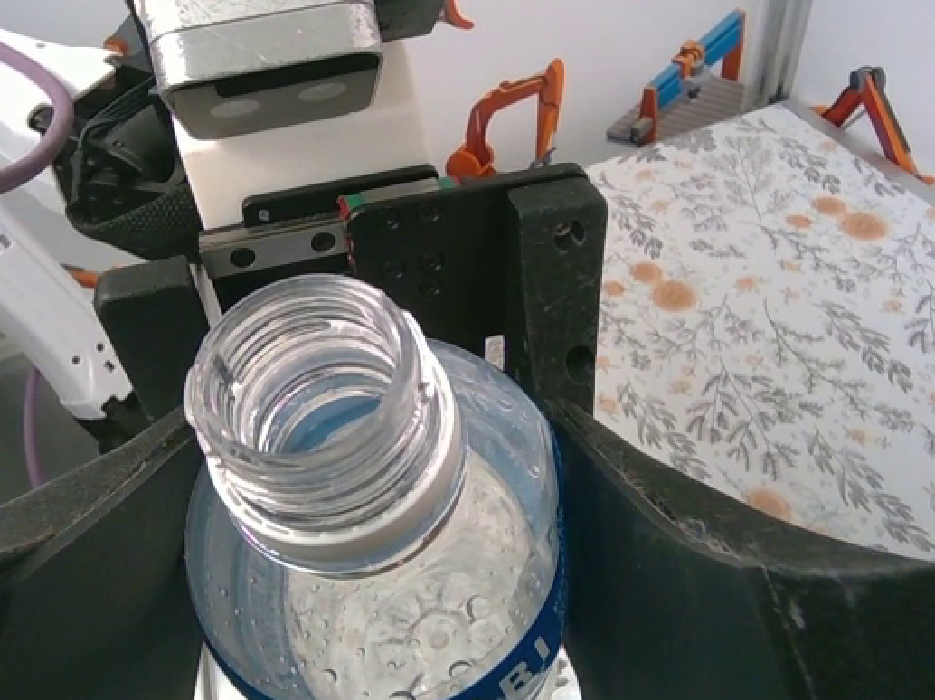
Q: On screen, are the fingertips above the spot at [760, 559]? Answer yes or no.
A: Yes
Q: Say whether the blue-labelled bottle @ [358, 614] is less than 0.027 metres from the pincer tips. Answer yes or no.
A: No
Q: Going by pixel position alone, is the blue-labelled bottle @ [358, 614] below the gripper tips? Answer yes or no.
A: Yes
